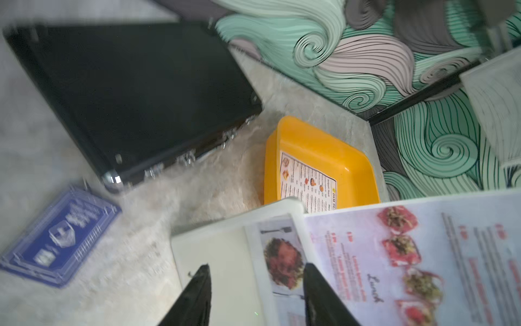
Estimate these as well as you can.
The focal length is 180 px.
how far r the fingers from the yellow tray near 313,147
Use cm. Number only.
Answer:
44.3
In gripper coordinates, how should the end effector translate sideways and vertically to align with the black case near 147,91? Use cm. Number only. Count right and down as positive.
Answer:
[-16.1, -6.0]
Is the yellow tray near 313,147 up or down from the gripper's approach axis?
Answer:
down
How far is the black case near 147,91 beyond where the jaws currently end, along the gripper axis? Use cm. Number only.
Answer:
22.3
